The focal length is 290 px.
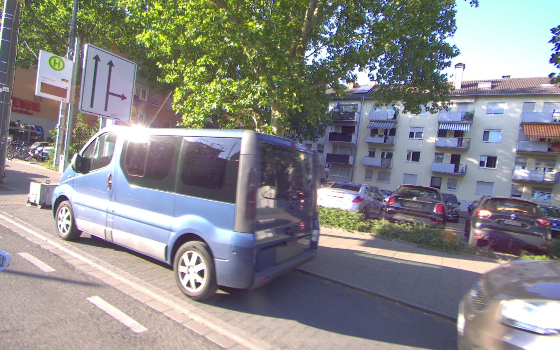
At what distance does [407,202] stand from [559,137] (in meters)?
28.5

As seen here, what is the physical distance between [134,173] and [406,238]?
6.51m

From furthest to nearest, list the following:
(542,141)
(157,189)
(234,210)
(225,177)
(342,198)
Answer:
(542,141) > (342,198) > (157,189) > (225,177) > (234,210)

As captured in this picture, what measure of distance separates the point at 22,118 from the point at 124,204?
109 feet

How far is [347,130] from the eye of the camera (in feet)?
144

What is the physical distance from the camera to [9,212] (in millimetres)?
6184

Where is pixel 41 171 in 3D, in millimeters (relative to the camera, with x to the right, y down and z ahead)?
(-12205, -554, 14666)

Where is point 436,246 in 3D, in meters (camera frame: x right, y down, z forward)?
(3.83, 1.52, 7.10)

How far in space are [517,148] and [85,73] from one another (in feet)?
120

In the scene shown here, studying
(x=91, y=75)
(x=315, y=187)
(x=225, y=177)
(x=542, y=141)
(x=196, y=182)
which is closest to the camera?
(x=225, y=177)

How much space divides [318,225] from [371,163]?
110 ft

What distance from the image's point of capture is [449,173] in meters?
31.8

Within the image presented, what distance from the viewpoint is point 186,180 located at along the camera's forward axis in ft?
11.5

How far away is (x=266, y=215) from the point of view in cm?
313

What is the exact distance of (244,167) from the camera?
9.60 ft

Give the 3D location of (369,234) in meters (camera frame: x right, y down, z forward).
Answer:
(2.41, 1.35, 7.87)

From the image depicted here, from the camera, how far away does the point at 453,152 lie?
3273 cm

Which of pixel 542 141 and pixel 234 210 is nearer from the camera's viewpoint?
pixel 234 210

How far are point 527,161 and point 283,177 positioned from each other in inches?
1431

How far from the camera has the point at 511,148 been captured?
3012 cm

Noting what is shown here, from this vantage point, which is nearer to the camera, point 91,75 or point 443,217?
point 91,75

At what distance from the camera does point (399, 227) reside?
808cm

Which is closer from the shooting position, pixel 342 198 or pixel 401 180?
pixel 342 198
